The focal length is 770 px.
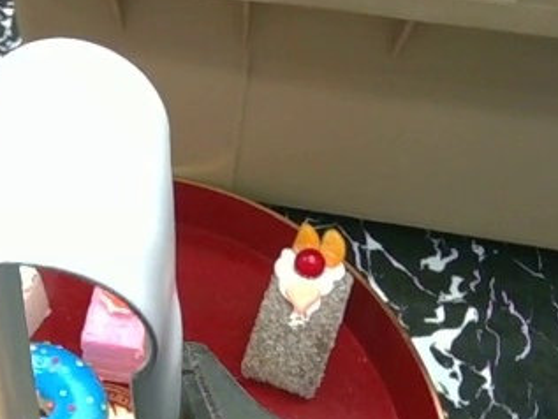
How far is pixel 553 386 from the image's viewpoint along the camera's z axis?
388 mm

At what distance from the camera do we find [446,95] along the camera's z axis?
1.162 feet

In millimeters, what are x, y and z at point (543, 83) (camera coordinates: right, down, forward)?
(106, -51, 345)

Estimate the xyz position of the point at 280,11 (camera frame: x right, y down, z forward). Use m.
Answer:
(-0.001, -0.080, 0.324)

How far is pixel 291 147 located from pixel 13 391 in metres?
0.290

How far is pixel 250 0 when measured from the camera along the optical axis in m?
0.299

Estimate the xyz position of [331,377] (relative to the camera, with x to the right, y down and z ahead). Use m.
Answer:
(0.024, 0.080, 0.367)

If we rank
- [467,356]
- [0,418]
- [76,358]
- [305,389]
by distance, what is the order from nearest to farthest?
1. [0,418]
2. [76,358]
3. [305,389]
4. [467,356]

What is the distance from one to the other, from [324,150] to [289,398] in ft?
0.398

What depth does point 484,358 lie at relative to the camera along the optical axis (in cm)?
39.3

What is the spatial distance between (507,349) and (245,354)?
130 millimetres

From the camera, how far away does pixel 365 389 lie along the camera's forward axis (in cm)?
36.5

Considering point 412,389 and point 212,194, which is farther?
point 212,194

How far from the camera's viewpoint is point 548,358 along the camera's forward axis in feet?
1.308

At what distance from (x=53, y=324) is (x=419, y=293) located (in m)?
0.189

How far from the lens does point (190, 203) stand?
408 millimetres

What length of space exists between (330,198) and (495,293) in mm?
98

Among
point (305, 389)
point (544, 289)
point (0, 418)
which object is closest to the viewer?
point (0, 418)

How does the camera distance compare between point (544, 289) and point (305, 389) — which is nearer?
point (305, 389)

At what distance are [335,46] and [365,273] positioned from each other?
0.434ft

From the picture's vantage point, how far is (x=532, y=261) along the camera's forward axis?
0.439 m

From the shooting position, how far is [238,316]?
1.257 feet

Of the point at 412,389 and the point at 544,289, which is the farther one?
the point at 544,289
